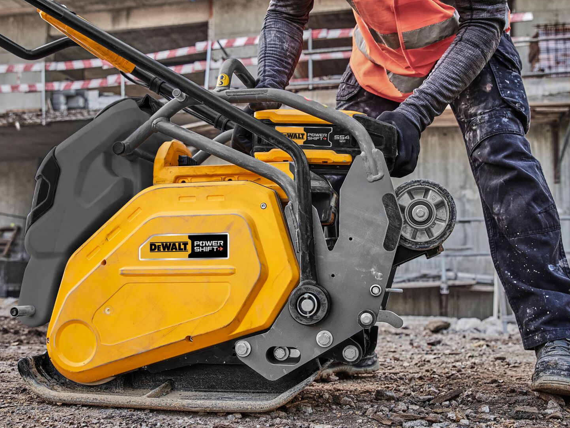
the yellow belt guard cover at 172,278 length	1.9ft.
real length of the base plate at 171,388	2.2ft.
